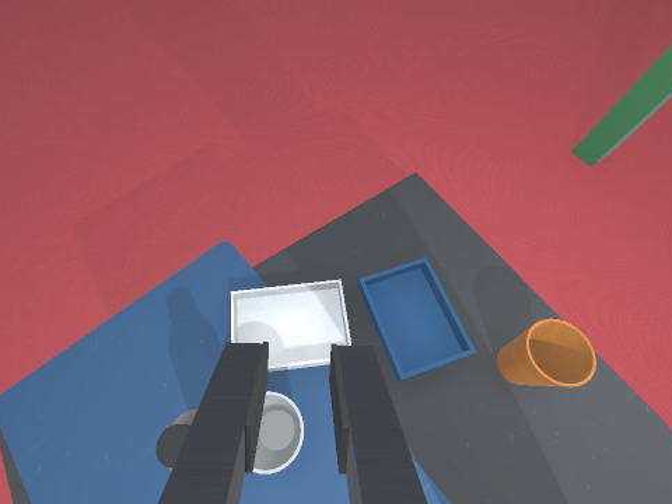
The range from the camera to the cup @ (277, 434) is 414 millimeters.
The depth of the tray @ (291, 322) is 474 millimeters.
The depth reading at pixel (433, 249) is 539 millimeters.
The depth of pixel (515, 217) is 1534 millimeters.
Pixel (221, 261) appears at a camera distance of 511 millimeters.
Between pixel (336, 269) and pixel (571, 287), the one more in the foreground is pixel (336, 269).
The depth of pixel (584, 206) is 1577 millimeters.
